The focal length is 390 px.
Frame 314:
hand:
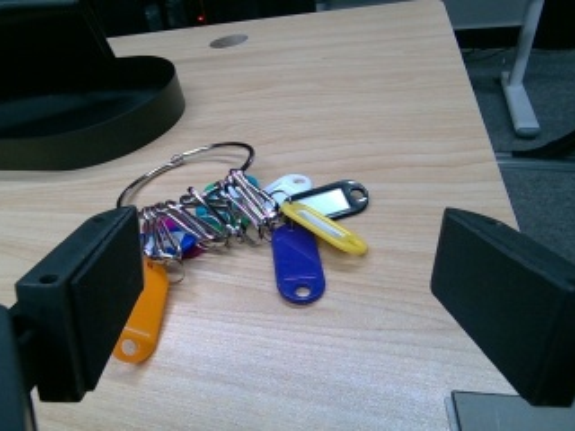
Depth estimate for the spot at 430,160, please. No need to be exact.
24 centimetres
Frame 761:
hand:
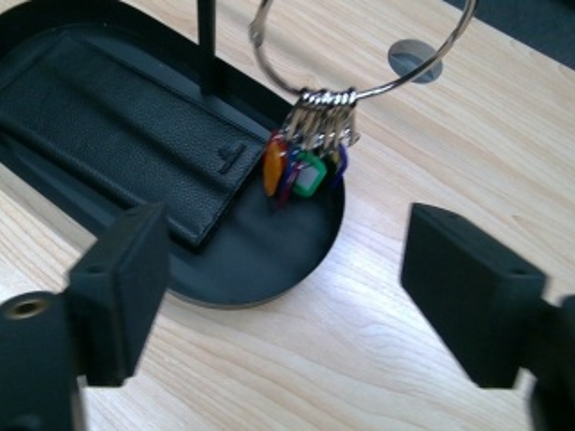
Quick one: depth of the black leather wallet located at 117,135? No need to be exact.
26 centimetres
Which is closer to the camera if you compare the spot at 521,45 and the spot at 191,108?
the spot at 191,108
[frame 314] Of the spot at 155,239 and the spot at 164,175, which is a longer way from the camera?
the spot at 164,175
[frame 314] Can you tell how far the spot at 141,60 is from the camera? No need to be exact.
38 centimetres
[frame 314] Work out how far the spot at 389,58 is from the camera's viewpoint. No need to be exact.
37 centimetres
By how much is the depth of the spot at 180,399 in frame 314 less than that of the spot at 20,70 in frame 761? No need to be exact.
12 centimetres
